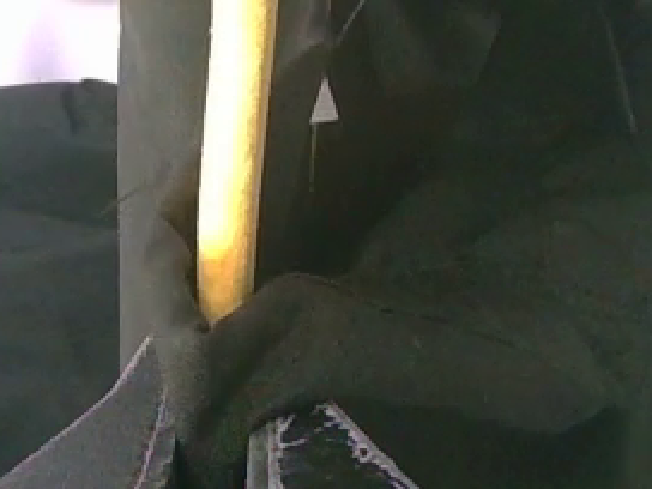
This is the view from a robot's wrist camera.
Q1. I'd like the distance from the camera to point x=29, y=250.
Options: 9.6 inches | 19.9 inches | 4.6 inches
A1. 19.9 inches

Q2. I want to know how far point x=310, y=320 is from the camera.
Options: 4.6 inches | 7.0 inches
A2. 4.6 inches

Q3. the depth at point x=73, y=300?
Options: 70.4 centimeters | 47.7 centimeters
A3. 47.7 centimeters

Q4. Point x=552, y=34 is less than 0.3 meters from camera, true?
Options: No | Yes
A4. Yes

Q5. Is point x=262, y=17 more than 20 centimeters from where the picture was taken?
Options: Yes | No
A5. No

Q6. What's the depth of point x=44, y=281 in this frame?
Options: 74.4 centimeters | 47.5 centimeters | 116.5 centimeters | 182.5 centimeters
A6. 47.5 centimeters

